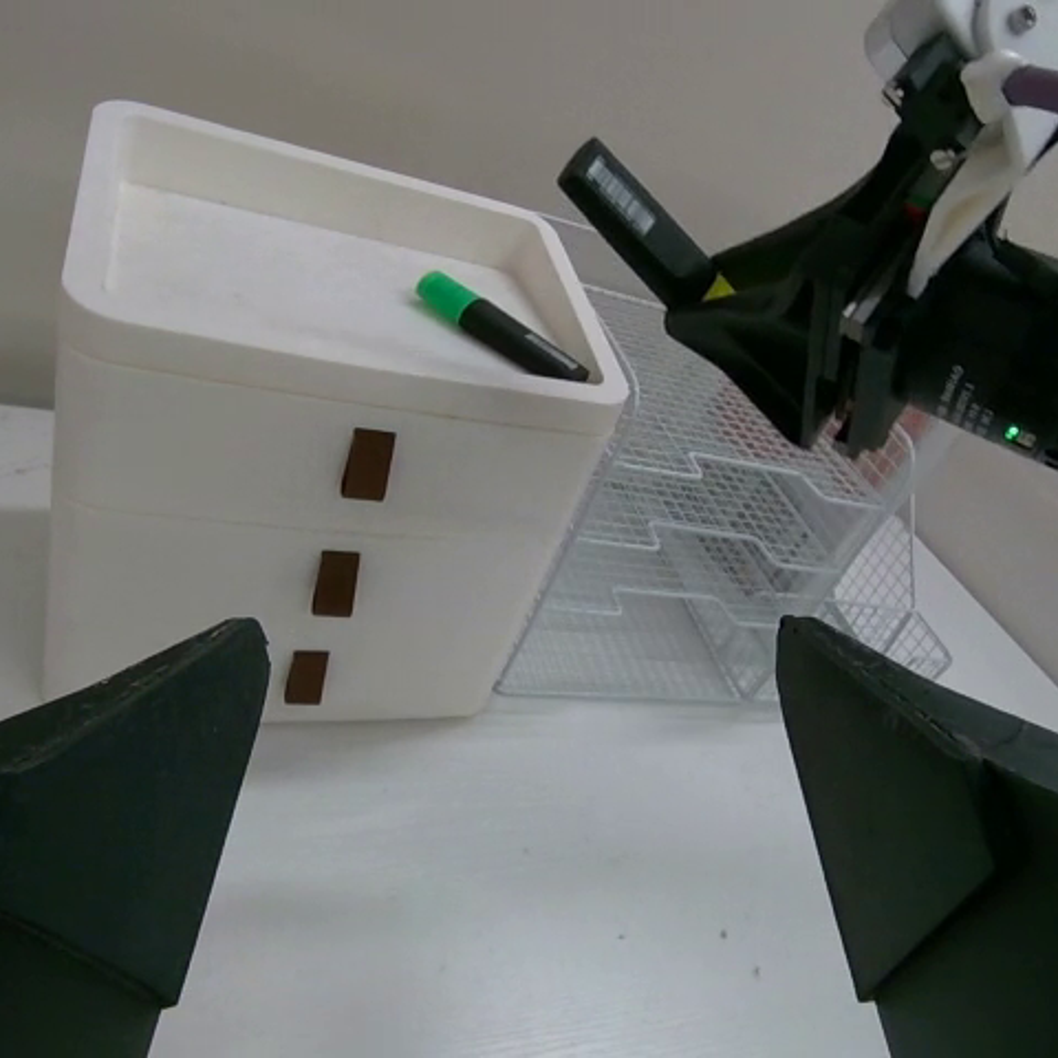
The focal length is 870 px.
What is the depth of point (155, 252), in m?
0.42
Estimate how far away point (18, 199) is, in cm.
60.9
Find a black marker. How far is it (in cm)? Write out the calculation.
Position in the image: (450, 298)
Endpoints: (419, 280), (578, 381)
Span in pixels = √((578 - 419)² + (381 - 280)²) = 188 px
Real span ≈ 10.4 cm
Depth = focal length × real span / span in pixels = 870 × 10.4 / 188 = 48.1 cm
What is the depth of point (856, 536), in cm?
66.3
